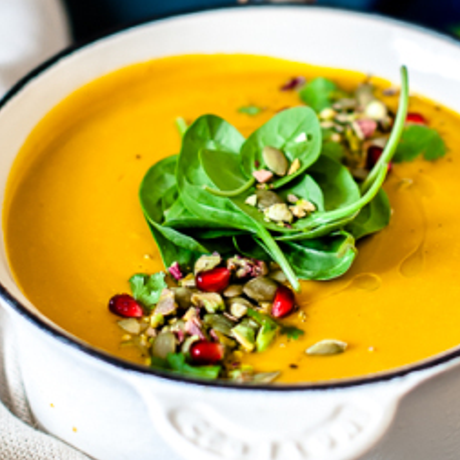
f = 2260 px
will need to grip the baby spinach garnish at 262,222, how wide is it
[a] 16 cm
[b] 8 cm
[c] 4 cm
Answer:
[b]
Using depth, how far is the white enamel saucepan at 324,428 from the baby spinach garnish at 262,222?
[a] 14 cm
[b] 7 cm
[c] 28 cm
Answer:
[b]
